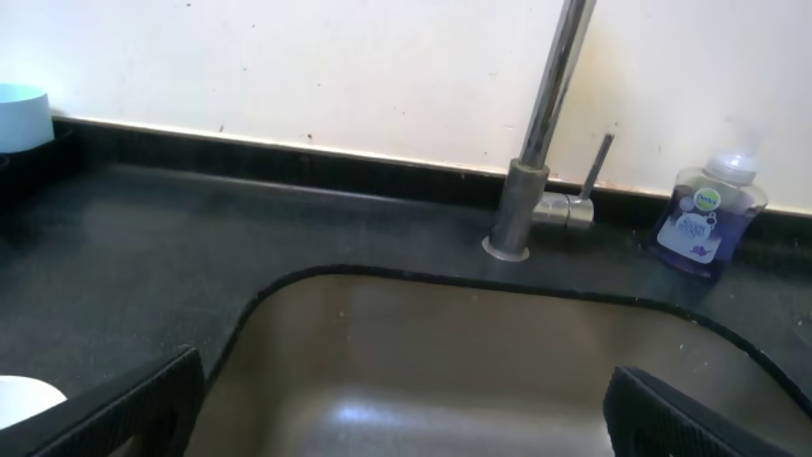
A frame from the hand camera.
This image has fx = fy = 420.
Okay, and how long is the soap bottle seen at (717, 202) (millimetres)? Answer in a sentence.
In real life, the soap bottle seen at (717, 202) is about 127 millimetres long.

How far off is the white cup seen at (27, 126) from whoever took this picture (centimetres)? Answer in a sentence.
Looking through the camera, the white cup seen at (27, 126) is about 39.4 centimetres away.

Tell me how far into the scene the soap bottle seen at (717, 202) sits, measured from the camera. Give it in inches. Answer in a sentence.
Looking through the camera, the soap bottle seen at (717, 202) is about 15.6 inches away.

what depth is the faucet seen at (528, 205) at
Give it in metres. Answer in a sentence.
The faucet seen at (528, 205) is at a depth of 0.374 metres.

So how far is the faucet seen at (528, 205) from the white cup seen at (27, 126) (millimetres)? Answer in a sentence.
A string stretched from the faucet seen at (528, 205) to the white cup seen at (27, 126) would measure 478 millimetres.

